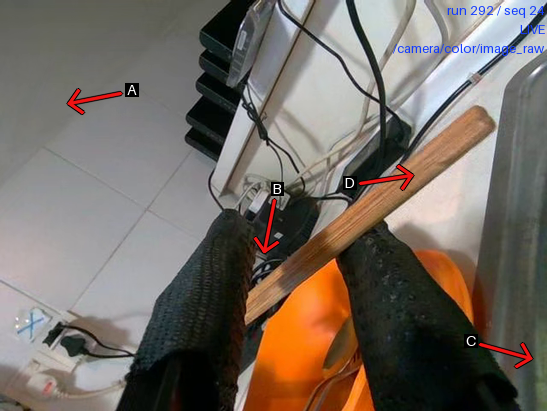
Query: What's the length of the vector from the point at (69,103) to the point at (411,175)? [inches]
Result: 39.1
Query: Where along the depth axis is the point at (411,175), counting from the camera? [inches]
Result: 3.5
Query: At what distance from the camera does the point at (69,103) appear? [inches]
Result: 34.4
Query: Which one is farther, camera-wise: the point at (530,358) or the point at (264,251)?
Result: point at (264,251)
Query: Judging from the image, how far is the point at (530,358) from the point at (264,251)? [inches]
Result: 22.2
